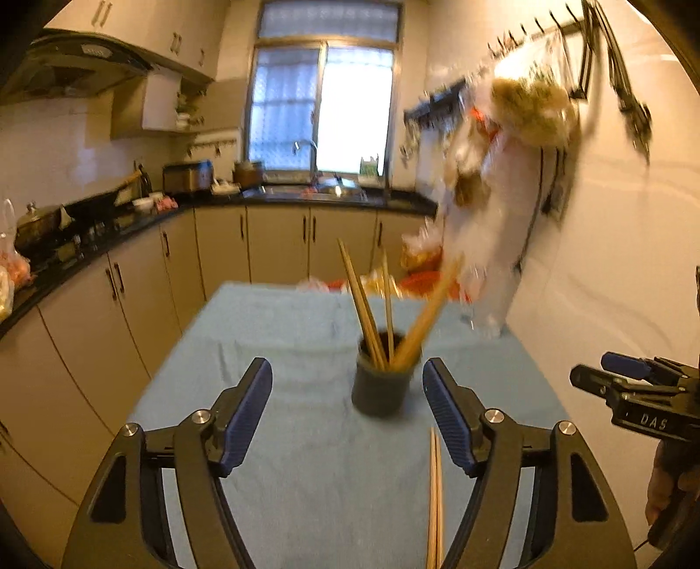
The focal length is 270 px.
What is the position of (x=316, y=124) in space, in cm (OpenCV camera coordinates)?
(-23.8, -123.9, 172.2)

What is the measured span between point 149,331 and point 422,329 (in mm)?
1262

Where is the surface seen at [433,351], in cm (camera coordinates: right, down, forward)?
(15.9, 11.1, 47.4)

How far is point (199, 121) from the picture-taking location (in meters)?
1.525

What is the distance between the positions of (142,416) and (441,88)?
1481 millimetres

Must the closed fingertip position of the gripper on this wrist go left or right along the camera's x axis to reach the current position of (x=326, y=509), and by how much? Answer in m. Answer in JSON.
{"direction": "left", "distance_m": 0.023}

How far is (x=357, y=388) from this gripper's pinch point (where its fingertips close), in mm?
232

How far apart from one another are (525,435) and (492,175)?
75.5cm

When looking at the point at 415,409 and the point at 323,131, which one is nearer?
the point at 415,409

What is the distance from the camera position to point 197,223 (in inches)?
55.23

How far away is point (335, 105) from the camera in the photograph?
5.469 ft

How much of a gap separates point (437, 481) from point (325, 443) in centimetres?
14.8

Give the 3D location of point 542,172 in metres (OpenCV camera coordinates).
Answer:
(0.533, -0.325, 0.541)

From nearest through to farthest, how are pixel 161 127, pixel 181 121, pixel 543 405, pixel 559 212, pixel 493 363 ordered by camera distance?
1. pixel 543 405
2. pixel 493 363
3. pixel 559 212
4. pixel 161 127
5. pixel 181 121

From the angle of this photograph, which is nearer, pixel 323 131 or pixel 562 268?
pixel 562 268

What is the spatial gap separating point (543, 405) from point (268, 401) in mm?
454

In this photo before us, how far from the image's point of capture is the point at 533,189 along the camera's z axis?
57.6cm

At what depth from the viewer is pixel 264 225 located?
144.0 cm

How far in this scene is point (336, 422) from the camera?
0.324 m

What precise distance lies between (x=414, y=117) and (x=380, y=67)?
64.0 centimetres

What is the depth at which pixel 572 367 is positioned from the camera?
444mm

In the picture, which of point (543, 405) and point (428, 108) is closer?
point (543, 405)

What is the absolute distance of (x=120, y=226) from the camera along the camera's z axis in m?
0.873

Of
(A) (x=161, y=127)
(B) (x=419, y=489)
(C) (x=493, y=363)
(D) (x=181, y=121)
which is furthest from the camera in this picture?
(D) (x=181, y=121)

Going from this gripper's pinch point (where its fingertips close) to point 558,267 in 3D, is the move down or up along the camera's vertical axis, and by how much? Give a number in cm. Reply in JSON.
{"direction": "up", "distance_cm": 9.6}

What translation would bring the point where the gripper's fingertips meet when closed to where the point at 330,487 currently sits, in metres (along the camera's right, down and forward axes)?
(-0.019, 0.183, 0.110)

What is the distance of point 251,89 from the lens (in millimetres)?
1552
